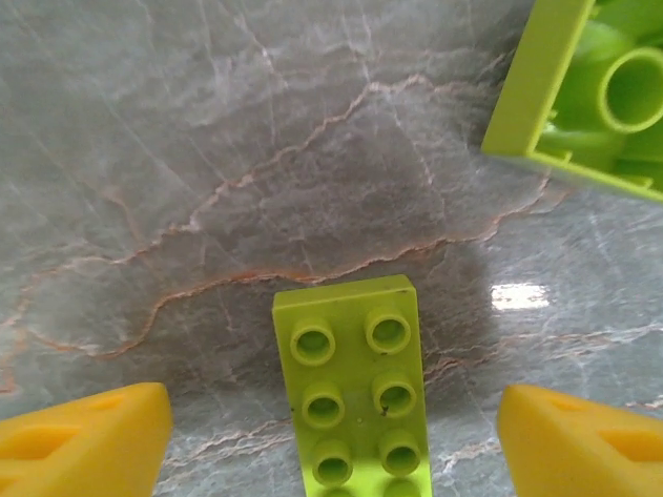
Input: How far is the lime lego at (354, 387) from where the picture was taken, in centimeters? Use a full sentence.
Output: Looking through the camera, the lime lego at (354, 387) is about 9.3 centimeters away.
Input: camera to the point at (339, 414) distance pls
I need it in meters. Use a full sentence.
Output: From the lens, the point at (339, 414) is about 0.091 meters away.
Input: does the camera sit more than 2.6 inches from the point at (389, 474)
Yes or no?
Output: yes
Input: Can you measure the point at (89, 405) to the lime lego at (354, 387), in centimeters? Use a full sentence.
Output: The vector from the point at (89, 405) to the lime lego at (354, 387) has a length of 5.4 centimeters.
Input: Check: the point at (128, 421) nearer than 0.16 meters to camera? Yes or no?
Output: yes
